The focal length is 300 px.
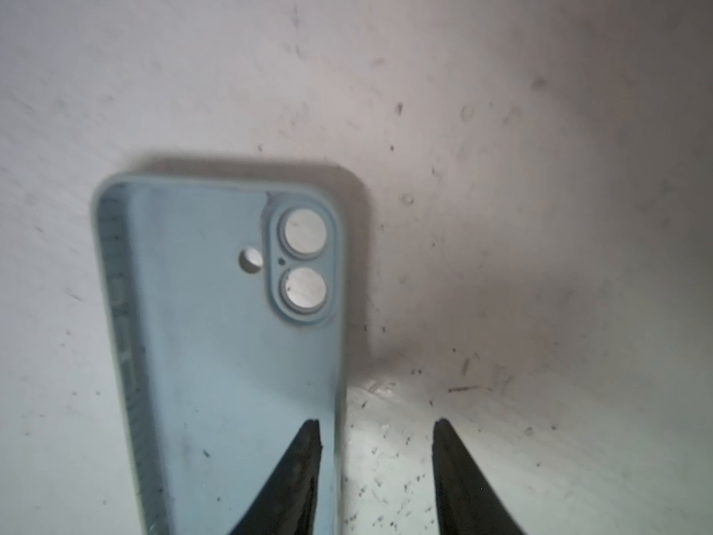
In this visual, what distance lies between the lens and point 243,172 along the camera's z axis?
0.09 metres

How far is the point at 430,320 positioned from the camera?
0.335 feet

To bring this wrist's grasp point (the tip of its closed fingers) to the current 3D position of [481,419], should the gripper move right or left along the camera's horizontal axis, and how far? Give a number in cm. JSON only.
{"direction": "right", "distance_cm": 4.2}

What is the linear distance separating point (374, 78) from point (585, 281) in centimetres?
9.1

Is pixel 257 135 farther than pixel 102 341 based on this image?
No

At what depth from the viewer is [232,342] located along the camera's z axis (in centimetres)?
10.8

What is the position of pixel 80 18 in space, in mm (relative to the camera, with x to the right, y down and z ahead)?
(-75, -64, 87)

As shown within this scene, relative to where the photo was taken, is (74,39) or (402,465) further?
(402,465)

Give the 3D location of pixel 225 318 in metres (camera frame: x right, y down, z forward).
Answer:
(-0.044, 0.016, 0.106)

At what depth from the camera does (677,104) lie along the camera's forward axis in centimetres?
8.1

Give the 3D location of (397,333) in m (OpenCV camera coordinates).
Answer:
(0.015, 0.021, 0.104)

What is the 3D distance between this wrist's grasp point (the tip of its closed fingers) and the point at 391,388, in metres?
0.02

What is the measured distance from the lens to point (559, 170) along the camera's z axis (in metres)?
0.09

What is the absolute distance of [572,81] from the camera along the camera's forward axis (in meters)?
0.08

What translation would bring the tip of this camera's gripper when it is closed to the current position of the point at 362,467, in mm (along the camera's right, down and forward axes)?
(-3, 24, 23)

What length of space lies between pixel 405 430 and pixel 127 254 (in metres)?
0.11

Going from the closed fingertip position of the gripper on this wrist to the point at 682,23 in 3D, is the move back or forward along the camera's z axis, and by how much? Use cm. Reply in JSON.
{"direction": "back", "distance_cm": 1.8}

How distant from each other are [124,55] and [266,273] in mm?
69

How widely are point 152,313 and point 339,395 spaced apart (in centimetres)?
7.0

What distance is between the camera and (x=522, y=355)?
0.10 metres

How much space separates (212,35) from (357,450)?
13.6cm

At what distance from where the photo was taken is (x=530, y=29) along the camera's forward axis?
8.0 cm

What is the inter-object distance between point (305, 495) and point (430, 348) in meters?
0.06

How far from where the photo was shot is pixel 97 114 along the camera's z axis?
93mm

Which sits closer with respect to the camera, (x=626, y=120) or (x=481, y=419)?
(x=626, y=120)
